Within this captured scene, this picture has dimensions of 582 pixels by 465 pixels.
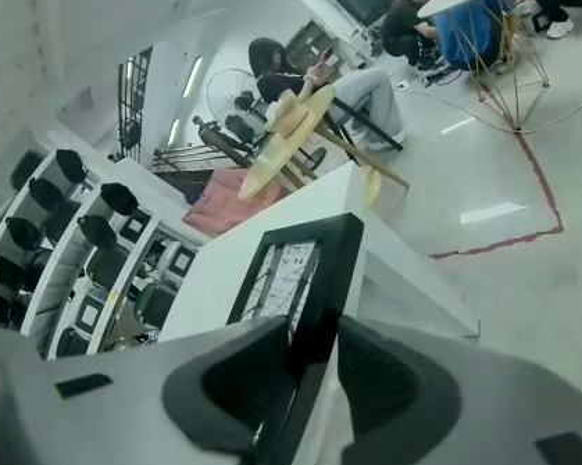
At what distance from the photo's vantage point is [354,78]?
1050 mm

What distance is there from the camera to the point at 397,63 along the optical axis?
1.95m

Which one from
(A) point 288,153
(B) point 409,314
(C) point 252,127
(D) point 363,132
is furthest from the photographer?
(C) point 252,127

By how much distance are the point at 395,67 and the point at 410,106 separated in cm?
119.5

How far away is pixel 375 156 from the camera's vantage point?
1464mm

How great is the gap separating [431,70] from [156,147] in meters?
6.09

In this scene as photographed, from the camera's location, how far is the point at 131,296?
1518 millimetres

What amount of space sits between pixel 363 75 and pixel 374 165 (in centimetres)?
63.5

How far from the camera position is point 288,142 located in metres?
0.70

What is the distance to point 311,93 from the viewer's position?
1.11m

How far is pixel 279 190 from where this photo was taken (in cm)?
160.2

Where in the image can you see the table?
(211, 274)

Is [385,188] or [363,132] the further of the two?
[363,132]

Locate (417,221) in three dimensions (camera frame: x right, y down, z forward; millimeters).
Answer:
(622, -48, 926)

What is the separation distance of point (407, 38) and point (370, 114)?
968 millimetres

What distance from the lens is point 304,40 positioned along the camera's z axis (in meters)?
2.76

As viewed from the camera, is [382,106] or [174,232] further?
[174,232]

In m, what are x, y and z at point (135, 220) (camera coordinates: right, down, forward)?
(-1.114, -0.072, 1.344)
